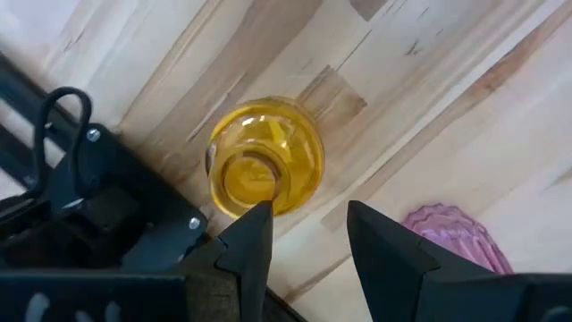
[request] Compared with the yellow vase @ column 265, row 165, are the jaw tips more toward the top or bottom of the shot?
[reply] bottom
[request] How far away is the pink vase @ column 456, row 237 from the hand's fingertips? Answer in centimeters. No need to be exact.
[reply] 16 centimeters
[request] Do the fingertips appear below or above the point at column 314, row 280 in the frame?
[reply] above
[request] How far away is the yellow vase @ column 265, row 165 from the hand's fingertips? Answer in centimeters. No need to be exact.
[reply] 5 centimeters
